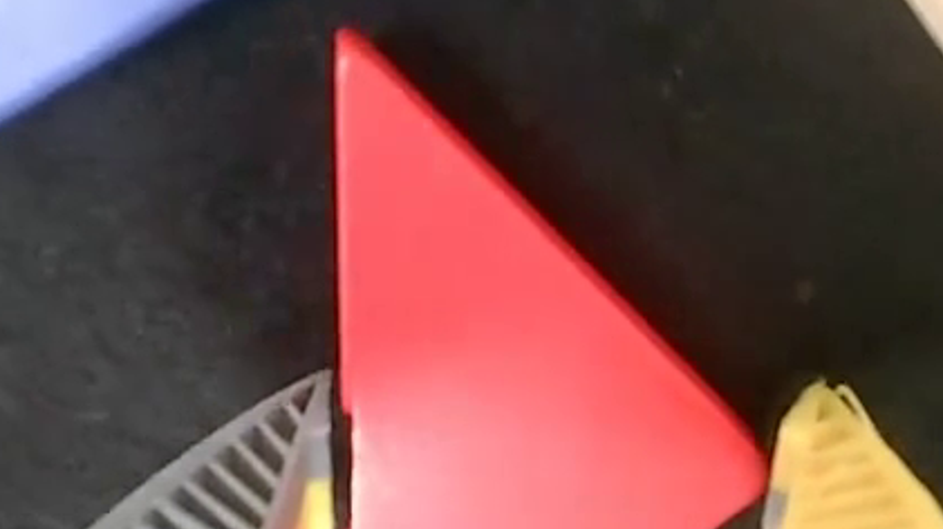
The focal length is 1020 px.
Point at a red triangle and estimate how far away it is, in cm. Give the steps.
Location: (545, 458)
Edges: (348, 410), (717, 403)
Apparent span = sqrt((717 - 348)^2 + (410 - 403)^2) = 369 px
Physical span ≈ 4.0 cm
Distance from the camera = focal length * physical span / apparent span = 1020 * 4.0 / 369 = 11.1 cm
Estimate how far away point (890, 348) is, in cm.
11.1
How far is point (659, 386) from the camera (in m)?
0.11
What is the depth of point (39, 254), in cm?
11.0
